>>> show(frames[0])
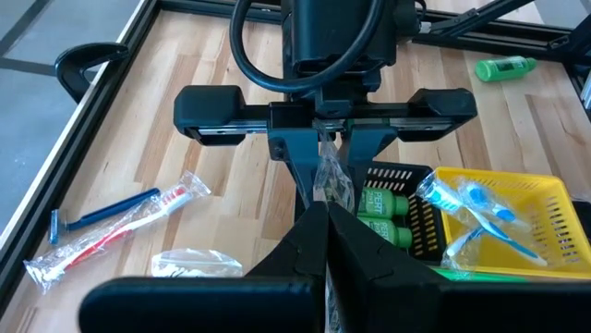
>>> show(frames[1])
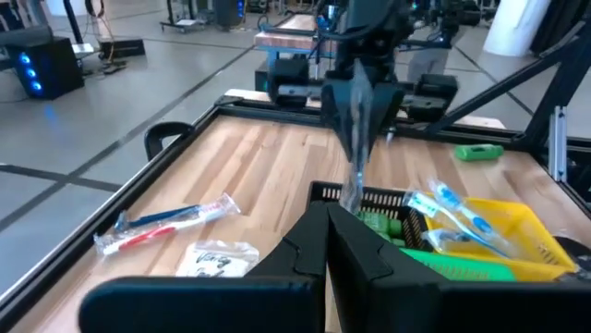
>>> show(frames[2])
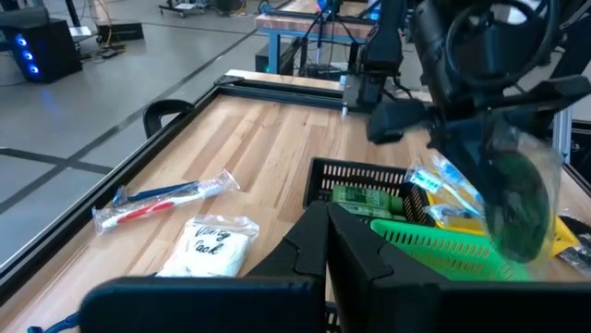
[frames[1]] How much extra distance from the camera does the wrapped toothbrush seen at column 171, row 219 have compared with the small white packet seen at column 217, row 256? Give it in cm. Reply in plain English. Looks like 6.9 cm.
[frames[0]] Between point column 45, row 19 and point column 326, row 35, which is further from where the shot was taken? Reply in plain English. Probably point column 45, row 19.
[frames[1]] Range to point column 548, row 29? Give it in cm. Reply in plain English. Looks like 435.9 cm.
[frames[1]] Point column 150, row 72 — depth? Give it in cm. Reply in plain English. Around 371.5 cm.
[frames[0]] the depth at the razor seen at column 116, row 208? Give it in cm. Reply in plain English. 34.0 cm, roughly.
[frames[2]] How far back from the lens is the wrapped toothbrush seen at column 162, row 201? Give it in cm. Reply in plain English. Its depth is about 41.5 cm.
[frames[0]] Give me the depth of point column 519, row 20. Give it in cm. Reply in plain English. 56.8 cm.
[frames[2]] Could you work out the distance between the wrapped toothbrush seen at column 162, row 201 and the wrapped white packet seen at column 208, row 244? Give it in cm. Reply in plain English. The distance is about 12.4 cm.
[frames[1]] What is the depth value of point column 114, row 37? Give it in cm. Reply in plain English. It's about 409.9 cm away.
